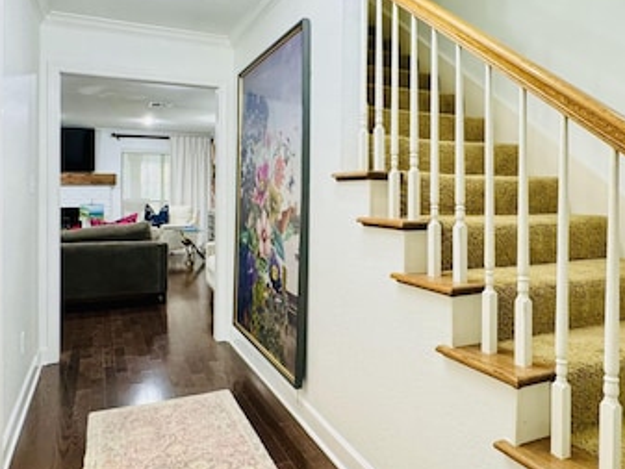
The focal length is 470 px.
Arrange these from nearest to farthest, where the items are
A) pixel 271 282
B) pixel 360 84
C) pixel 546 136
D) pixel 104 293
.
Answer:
pixel 360 84 → pixel 546 136 → pixel 271 282 → pixel 104 293

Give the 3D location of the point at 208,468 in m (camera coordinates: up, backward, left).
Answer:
(-1.01, -2.18, 0.45)

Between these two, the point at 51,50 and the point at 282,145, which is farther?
the point at 51,50

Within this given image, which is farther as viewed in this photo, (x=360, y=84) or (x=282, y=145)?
(x=282, y=145)

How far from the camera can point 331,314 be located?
2280mm

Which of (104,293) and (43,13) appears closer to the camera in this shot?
(43,13)

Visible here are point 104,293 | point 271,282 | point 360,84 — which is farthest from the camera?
point 104,293

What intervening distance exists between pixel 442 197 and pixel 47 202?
2751 millimetres

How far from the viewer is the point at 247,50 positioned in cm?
331

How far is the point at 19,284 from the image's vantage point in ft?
8.28

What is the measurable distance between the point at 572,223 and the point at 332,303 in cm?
114

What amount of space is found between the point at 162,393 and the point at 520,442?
7.23 ft

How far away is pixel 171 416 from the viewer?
8.68 ft

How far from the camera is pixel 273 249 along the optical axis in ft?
9.48

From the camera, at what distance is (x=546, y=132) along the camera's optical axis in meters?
2.45

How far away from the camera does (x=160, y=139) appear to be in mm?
9836

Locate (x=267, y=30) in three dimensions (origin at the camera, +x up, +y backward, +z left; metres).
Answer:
(1.30, -2.90, 0.28)

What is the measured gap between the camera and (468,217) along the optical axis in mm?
1964

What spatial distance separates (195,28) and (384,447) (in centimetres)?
306

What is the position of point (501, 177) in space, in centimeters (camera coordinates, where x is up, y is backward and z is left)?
(29, -227, -92)

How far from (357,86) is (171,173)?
846 centimetres

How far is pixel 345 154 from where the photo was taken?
6.95 feet

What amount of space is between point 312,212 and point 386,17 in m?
1.66
